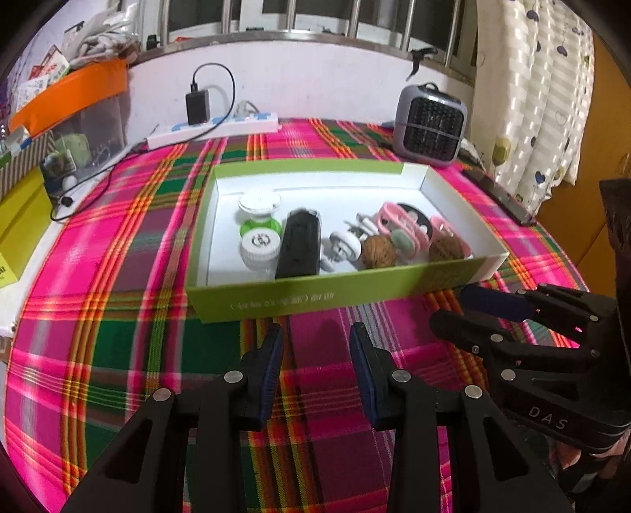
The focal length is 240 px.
Q1. The brown walnut at pixel (379, 251) to pixel (148, 286), how far? In millimeters, please. Digits only.
A1. 170

Q2. Need depth of pixel (370, 89) from the camera. In millimeters, please. Digits only.
A2. 455

Q3. quick check: the tray box at pixel (316, 296) or the white power strip at pixel (246, 127) closer to cam?
A3. tray box

Q4. Need depth of the brown walnut at pixel (379, 251) from the camera. In millimeters, please. Digits only.
A4. 158

Q5. Say whether pixel (148, 286) sits closer to the lens than the counter at pixel (118, 245) does. Write 1 for yes and 0 for no.
A5. 1

Q6. Which of the two, pixel (186, 330) or the green-based white-capped container at pixel (258, 209), is further from the camera?
A6. green-based white-capped container at pixel (258, 209)

Q7. Camera-to-white plug at pixel (345, 247) range? In millimeters, please. Digits only.
A7. 164

